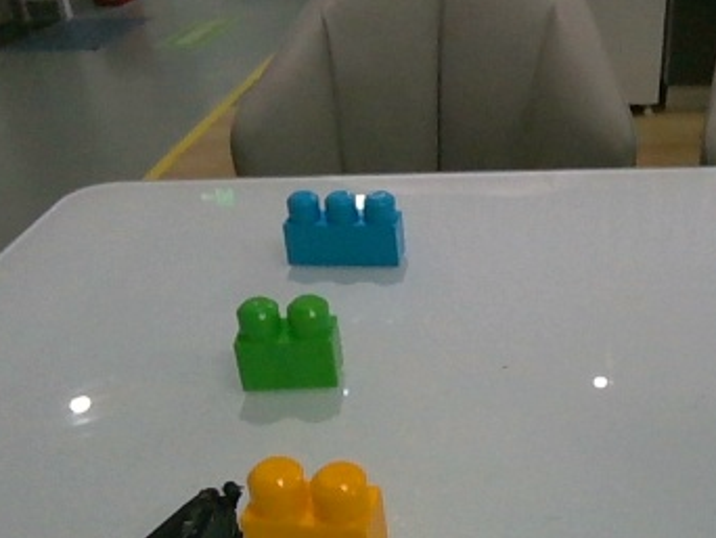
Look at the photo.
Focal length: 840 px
Is it a move to the right to line the TCP up with the block located at 319,528? Answer yes or no.
no
How far does the hand have to reach forward to get level with the block located at 319,528 (centimeters)? Digits only.
20.9
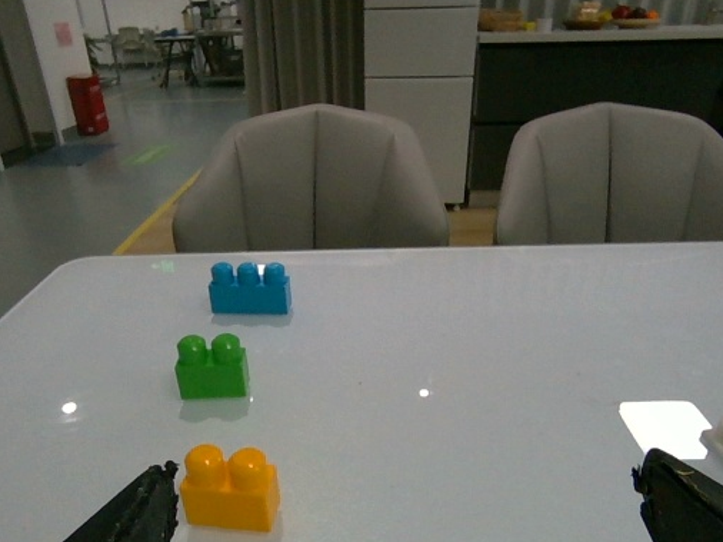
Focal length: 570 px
Is it a move to the right to line the TCP up with the block located at 233,495? Answer yes or no.
no
How far does the hand have to reach forward to get level with the block located at 233,495 (centimeters)? Digits only.
20.7
